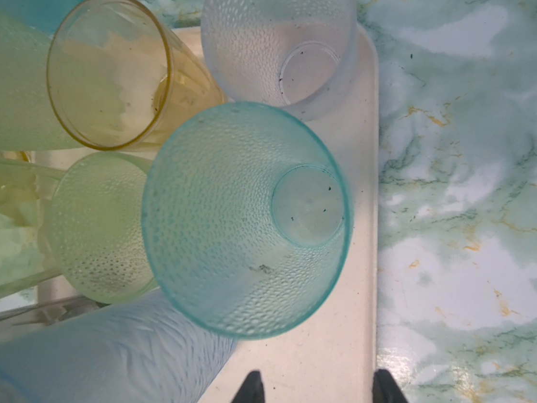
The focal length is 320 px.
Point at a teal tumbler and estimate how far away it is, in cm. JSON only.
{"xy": [279, 196], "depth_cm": 22.5}
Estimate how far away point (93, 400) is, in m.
0.115
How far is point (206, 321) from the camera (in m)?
0.118
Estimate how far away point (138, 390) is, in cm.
13.5
